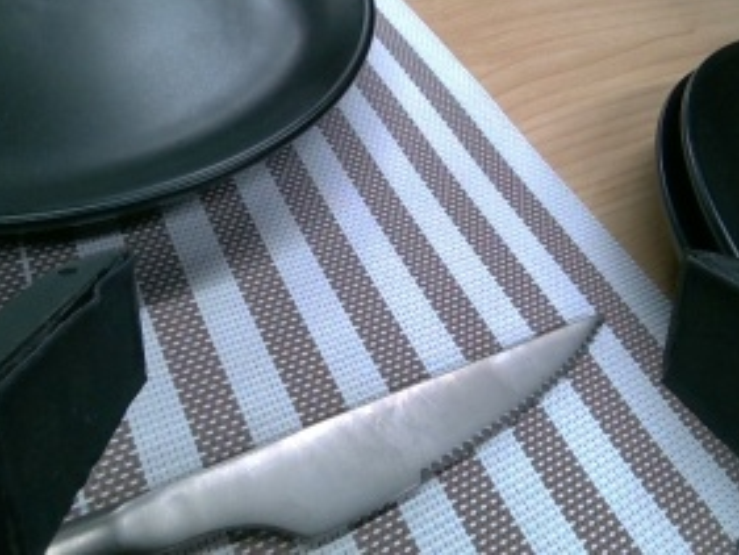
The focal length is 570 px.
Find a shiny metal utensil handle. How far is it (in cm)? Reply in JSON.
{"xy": [311, 482], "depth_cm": 12.1}
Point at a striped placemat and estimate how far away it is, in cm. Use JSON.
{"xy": [401, 245], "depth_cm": 16.5}
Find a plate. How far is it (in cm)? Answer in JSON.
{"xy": [51, 69], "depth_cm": 17.2}
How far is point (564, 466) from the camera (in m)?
0.134
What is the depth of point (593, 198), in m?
0.193
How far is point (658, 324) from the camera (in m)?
0.165
